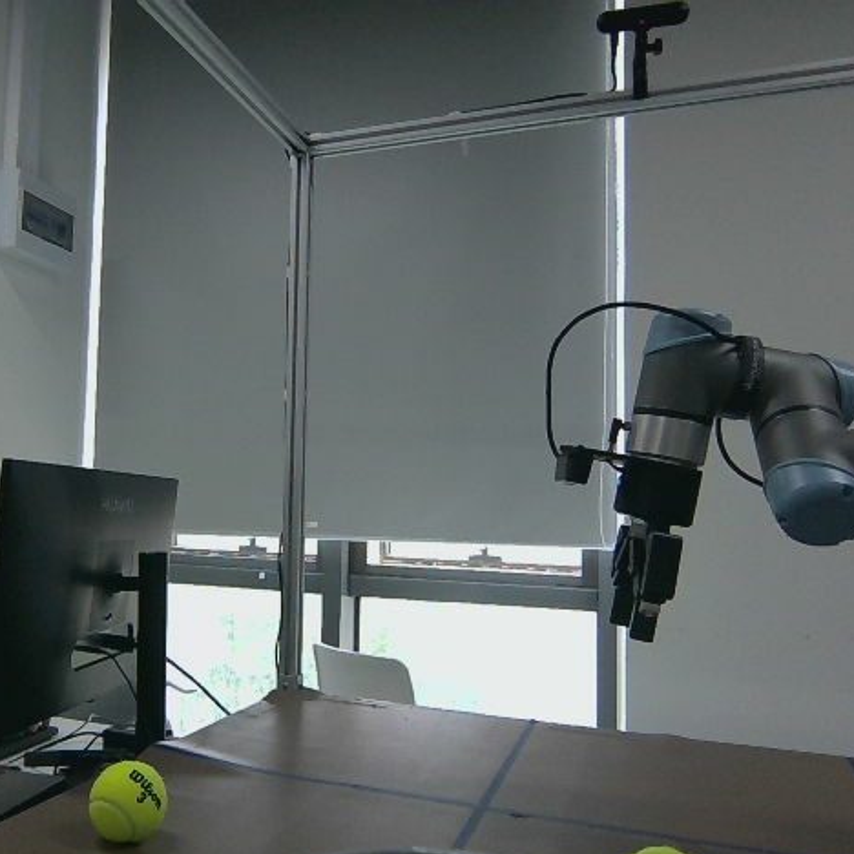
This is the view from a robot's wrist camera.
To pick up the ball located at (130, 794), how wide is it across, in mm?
Looks like 67 mm.

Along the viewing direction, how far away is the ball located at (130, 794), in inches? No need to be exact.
Somewhere near 29 in.

